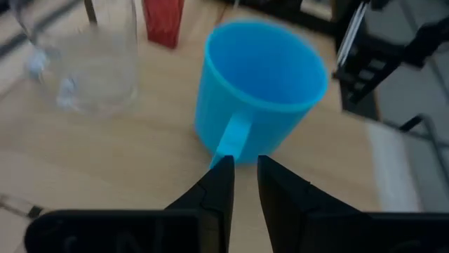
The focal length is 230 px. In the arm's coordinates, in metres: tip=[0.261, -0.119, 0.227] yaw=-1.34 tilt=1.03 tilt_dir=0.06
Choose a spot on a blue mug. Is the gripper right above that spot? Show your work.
Blue mug: at (264, 83)
Where the gripper would land: (207, 222)
Error right in the image: about 0.034 m
Error up in the image: about 0.107 m
Image right, in the arm's axes = (cos(yaw), sin(yaw)) = (cos(-1.34), sin(-1.34)) = (0.229, -0.973)
Image up, in the arm's axes = (-sin(yaw), cos(yaw)) = (0.973, 0.229)
Move = error right * image right + error up * image up = 0.034 * (0.229, -0.973) + 0.107 * (0.973, 0.229) = (0.112, -0.009) m
Target = tip + move = (0.261, -0.119) + (0.112, -0.009) = (0.373, -0.128) m
Distance to move = sqrt(0.112^2 + (-0.009)^2) = 0.112 m
Lined up (within 0.02 m)? 0.112 >= 0.02, so no
